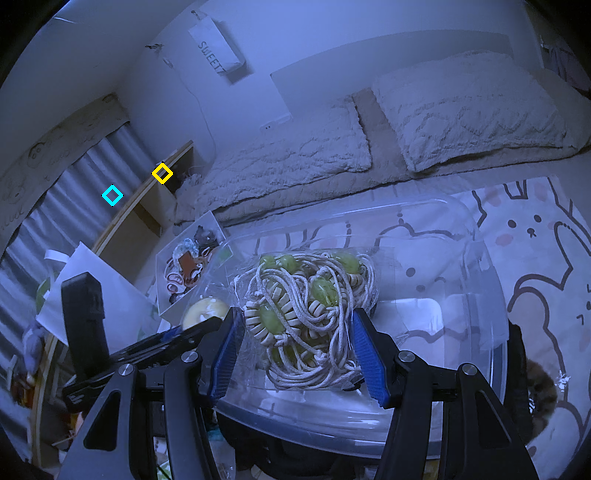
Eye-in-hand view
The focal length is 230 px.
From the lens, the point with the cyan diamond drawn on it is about 34.1 inches away.
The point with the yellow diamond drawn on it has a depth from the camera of 34.4 inches.
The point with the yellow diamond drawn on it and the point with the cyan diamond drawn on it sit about 13.7 inches from each other.
